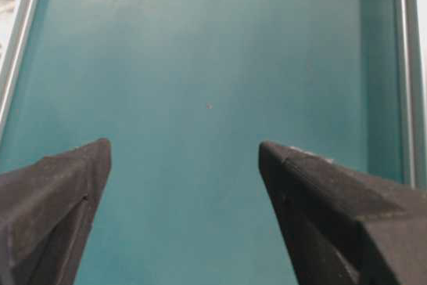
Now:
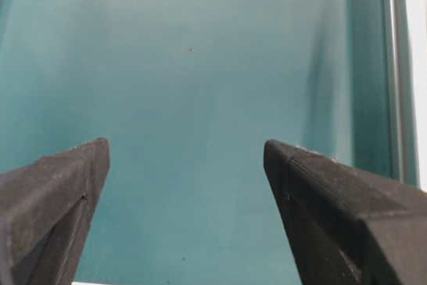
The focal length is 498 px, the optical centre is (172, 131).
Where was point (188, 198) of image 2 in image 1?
[206, 258]
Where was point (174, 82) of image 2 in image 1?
[192, 140]
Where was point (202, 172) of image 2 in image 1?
[219, 232]
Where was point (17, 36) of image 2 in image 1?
[39, 91]
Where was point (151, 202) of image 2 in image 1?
[168, 261]
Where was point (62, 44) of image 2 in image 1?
[83, 99]
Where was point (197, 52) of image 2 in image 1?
[215, 109]
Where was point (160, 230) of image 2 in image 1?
out of view
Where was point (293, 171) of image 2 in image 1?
on the gripper
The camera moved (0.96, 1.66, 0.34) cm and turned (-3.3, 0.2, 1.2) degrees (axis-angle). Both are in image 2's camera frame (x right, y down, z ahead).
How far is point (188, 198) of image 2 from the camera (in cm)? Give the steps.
Match in image 1: (206, 258)
Lens distortion: small
Corrected for the turn = (206, 258) rotated by (3.3, -0.2, -1.2) degrees = (206, 227)
Parallax in y = 227 - 198 = 29 px
Pixels from centre = 227 - 131 = 96 px
Depth = (focal length * move down - pixels from centre * move ahead) / parallax = (498 * 1.66 - 96 * 0.34) / 29 = (826.68 - 32.64) / 29 = 794.04 / 29 = 27.4 cm
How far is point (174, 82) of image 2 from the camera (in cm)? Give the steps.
Match in image 1: (192, 140)
Lens distortion: small
Corrected for the turn = (192, 140) rotated by (3.3, -0.2, -1.2) degrees = (190, 111)
Parallax in y = 111 - 82 = 29 px
Pixels from centre = 111 - 131 = -20 px
Depth = (focal length * move down - pixels from centre * move ahead) / parallax = (498 * 1.66 - (-20) * 0.34) / 29 = (826.68 - (-6.8)) / 29 = 833.48 / 29 = 28.7 cm
